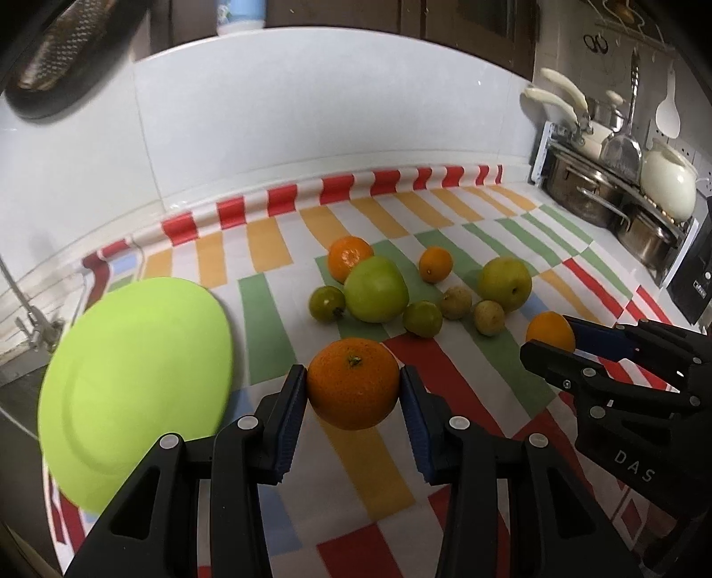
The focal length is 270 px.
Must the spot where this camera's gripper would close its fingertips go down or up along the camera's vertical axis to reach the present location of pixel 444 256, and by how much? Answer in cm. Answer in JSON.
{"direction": "up", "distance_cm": 7.6}

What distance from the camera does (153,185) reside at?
0.807 feet

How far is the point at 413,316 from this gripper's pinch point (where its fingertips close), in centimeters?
7.9

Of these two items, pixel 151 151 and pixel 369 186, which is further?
pixel 369 186

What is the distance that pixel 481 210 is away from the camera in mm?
367

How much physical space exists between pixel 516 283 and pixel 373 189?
249 millimetres

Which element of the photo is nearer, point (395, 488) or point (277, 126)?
point (395, 488)

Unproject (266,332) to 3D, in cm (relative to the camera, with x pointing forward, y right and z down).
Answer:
(20.4, -6.7, 2.4)

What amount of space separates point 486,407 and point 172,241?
376 mm

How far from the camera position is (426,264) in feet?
0.765

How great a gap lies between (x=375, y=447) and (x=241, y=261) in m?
0.218

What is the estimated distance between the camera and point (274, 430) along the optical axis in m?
0.072

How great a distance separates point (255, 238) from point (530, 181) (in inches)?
24.31

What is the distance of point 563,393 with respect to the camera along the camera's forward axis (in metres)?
0.161

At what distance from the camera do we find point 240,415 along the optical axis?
0.155 metres

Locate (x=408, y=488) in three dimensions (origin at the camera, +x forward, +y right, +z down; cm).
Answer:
(12.7, 3.2, 10.6)

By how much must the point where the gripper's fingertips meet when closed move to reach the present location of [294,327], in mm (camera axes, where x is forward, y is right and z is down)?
(78, -45, -16)

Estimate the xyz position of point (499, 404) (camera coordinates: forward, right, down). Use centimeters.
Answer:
(16.2, 10.2, 7.2)

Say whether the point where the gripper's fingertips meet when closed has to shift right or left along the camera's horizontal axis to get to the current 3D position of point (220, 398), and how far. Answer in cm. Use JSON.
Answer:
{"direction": "left", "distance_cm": 7.9}

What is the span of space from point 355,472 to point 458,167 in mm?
453

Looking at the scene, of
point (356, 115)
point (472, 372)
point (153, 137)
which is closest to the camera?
point (472, 372)

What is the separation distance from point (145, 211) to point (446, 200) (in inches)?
16.79

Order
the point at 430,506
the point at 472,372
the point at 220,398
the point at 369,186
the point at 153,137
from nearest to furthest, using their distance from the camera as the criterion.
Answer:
the point at 430,506
the point at 220,398
the point at 472,372
the point at 153,137
the point at 369,186

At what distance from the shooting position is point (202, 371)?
16.1cm

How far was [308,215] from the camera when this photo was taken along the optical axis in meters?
0.331

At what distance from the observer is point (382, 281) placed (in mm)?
185

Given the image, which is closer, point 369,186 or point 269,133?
point 269,133
